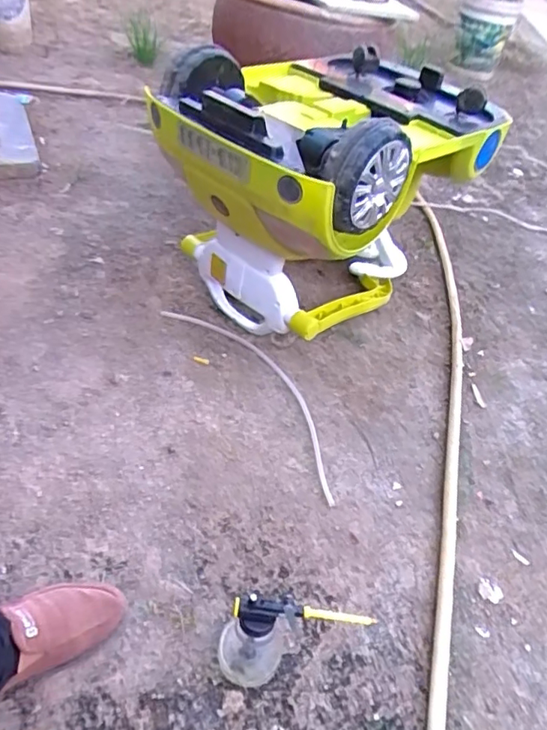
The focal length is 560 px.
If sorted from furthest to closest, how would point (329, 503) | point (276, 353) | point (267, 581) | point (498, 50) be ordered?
point (498, 50) > point (276, 353) > point (329, 503) > point (267, 581)

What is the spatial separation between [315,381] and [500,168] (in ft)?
3.114

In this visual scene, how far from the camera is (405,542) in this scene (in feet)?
2.793

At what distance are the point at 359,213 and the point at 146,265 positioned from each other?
0.663 meters

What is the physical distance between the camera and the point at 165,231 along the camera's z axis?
140.2 cm

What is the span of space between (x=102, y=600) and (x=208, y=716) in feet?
0.632

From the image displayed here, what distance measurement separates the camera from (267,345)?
113.8cm

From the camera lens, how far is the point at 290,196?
2.615 ft

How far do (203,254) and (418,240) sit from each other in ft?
1.761

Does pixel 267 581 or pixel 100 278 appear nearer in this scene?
pixel 267 581

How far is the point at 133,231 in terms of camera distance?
1.417 meters

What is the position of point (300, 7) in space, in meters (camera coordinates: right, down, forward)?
(0.051, -0.682, 1.068)

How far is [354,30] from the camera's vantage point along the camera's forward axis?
46.11 inches

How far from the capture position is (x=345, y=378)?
1.075 m

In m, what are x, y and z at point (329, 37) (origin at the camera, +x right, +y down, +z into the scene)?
(0.116, -0.683, 1.168)

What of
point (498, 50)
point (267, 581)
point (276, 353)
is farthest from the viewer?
point (498, 50)

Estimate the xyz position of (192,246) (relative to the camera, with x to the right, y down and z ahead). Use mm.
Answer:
(-168, -248, 1170)

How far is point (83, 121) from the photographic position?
190.1 centimetres

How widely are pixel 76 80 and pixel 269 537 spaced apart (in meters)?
2.096

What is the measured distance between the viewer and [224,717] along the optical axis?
26.40 inches

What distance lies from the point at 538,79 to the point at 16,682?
7.351 ft

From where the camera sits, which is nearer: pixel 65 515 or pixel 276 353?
pixel 65 515

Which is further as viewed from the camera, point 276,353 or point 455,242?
point 455,242
